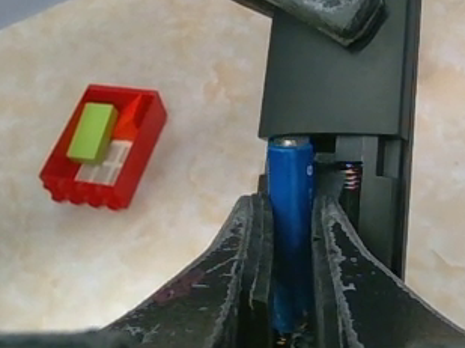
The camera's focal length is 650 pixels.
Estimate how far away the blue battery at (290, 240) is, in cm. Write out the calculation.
Physical size: about 4.1 cm
Endpoints: (290, 137), (290, 333)
Size in pixels = 333 - 137 = 196 px
Distance = focal length * physical size / size in pixels = 650 * 4.1 / 196 = 13.6 cm
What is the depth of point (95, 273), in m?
0.472
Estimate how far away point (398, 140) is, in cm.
14.8
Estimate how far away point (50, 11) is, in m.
0.669
